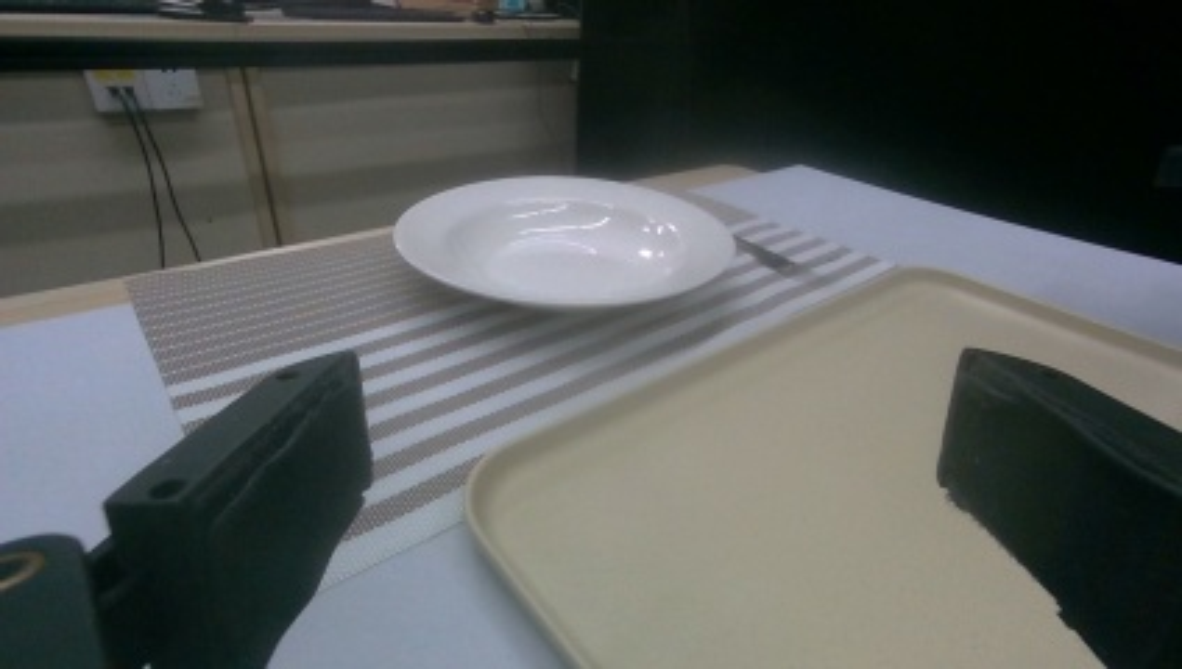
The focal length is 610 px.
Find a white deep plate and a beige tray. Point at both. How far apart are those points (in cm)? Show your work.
White deep plate: at (556, 243), depth ≈ 43.4 cm
Beige tray: at (720, 528), depth ≈ 22.1 cm
Gap in the image plane ≈ 15.4 cm
Depth gap = 43.4 - 22.1 = 21.3 cm
Straight-line distance = sqrt(gap in the image plane^2 + depth gap^2) = sqrt(15.4^2 + 21.3^2) = 26.3 cm
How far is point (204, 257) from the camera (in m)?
1.301
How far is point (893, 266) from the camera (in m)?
0.456
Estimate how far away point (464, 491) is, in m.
0.232
